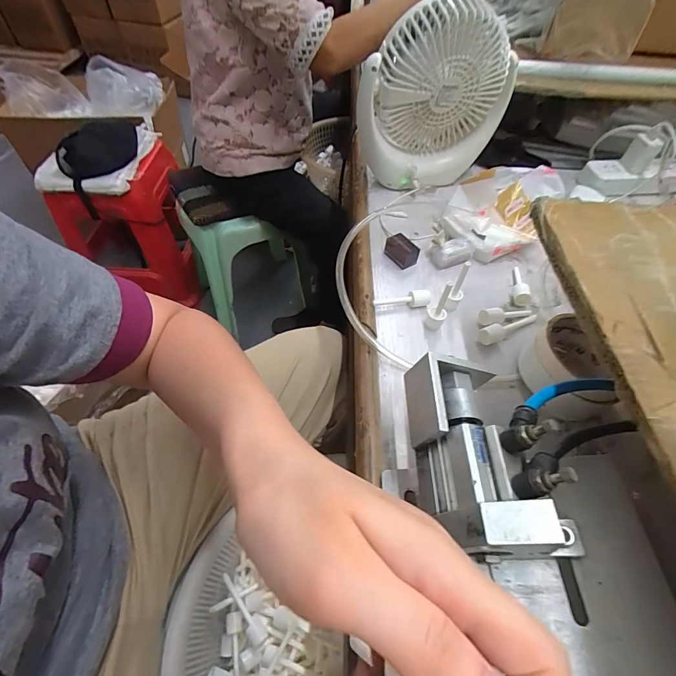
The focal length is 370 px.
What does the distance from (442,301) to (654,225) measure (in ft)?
0.567

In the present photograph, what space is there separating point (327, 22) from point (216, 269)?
65.6 cm

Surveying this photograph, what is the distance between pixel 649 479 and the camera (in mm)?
310

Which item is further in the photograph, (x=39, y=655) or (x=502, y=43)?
(x=502, y=43)

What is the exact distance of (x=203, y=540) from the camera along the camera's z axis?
0.403 metres

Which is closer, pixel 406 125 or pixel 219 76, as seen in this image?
pixel 406 125

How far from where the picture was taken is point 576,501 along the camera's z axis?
242 millimetres

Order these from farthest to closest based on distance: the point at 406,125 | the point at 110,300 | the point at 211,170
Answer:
the point at 211,170, the point at 406,125, the point at 110,300

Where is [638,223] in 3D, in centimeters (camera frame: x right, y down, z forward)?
(23.8, -9.1, 28.9)

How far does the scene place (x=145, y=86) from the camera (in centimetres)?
122.8

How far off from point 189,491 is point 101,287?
0.860ft

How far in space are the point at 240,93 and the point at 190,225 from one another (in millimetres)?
353

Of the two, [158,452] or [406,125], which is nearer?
[158,452]

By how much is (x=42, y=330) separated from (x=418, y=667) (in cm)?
23.0

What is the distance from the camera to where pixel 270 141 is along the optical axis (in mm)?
822

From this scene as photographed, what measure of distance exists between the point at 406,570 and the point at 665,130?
27.16 inches

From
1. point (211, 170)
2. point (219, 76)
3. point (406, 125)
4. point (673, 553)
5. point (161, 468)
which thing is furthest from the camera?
point (211, 170)

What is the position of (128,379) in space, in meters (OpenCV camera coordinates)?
(-0.163, 0.032, 0.285)

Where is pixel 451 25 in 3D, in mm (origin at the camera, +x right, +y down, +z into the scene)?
(127, -350, 409)

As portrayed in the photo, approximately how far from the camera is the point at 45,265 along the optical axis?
0.205 meters

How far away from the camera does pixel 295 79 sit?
75.4cm

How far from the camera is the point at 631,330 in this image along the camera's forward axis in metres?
0.216

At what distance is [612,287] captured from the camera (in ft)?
0.783
